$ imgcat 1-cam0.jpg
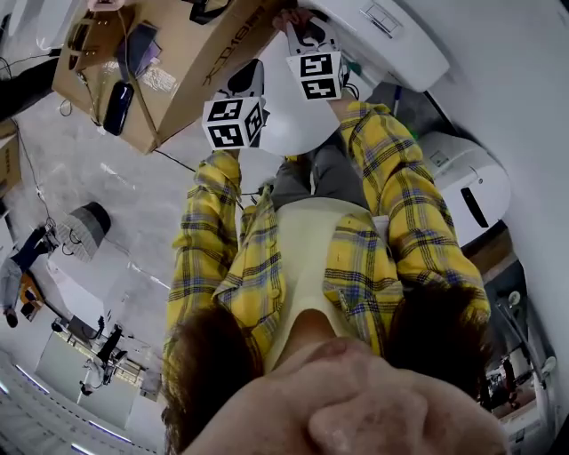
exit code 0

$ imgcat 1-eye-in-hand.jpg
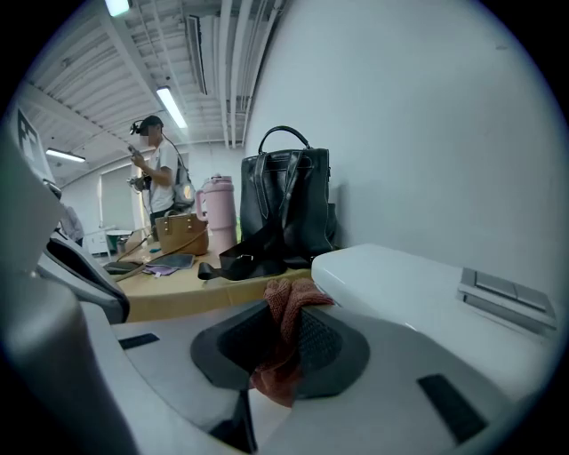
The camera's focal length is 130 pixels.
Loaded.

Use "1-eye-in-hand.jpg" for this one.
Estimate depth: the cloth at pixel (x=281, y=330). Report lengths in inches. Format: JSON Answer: {"answer_in": 4}
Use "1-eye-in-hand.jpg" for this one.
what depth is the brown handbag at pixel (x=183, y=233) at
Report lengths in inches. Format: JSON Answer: {"answer_in": 16}
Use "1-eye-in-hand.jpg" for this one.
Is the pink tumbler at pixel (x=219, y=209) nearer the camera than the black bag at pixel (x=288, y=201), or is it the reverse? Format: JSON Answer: {"answer": "black bag"}
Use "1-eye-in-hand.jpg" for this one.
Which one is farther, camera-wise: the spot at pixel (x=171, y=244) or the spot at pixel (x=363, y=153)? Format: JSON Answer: {"answer": "spot at pixel (x=171, y=244)"}
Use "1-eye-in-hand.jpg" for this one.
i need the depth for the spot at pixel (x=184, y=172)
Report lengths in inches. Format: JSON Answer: {"answer_in": 42}
